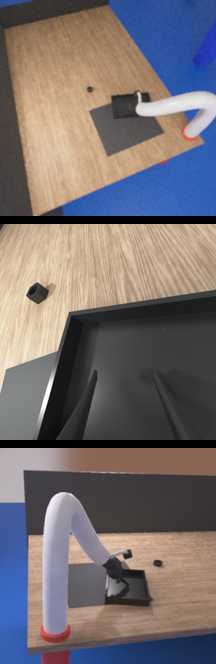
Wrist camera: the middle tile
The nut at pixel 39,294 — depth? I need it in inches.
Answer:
About 11.0 in from the camera.
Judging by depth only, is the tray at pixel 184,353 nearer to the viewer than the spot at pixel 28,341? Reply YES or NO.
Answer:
YES
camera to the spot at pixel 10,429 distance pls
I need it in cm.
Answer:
I'd estimate 19.4 cm.
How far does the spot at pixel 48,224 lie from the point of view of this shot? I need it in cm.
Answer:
Close to 49.1 cm.
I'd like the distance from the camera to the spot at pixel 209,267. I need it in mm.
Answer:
Looks like 146 mm.
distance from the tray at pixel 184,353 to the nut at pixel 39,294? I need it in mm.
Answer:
Somewhere around 286 mm.
